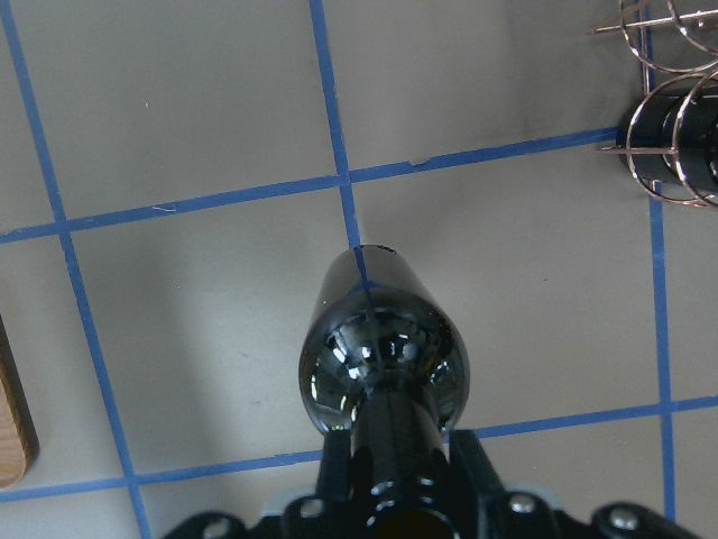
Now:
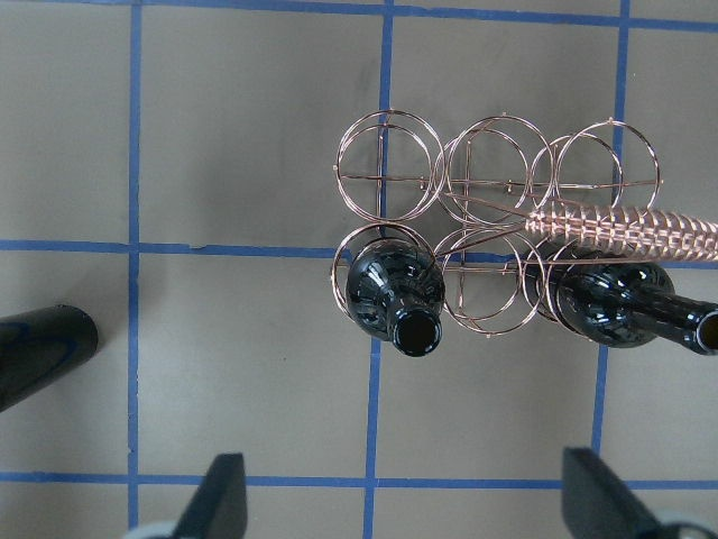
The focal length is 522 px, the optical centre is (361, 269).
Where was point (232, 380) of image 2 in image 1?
[485, 315]
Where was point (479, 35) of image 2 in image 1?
out of view
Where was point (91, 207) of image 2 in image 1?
[285, 139]
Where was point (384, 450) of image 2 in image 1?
[680, 368]
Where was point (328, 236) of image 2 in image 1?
[582, 115]
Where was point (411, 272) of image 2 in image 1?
out of view
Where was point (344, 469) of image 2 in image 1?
[634, 397]
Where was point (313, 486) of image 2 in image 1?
[598, 422]
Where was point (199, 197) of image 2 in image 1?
[412, 98]
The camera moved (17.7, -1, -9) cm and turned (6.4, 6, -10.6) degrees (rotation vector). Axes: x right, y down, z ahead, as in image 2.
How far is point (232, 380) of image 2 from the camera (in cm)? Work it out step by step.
Same point in image 1: (485, 315)
Lens distortion: small
Without the rotation = (485, 315) rotated by (-6.4, -6, 10.6) degrees = (415, 390)
Shift in x = 415 - 232 = 183 px
Pixels from centre = 415 - 361 = 54 px
Depth = (focal length × move right - pixels from centre × move ahead) / shift = (522 × 17.7 - 54 × (-9)) / 183 = (9239.4 - (-486)) / 183 = 9725.4 / 183 = 53.1 cm
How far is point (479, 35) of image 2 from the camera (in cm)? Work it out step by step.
Same point in image 1: out of view, so can't triangulate
Depth ≈ 51.4 cm
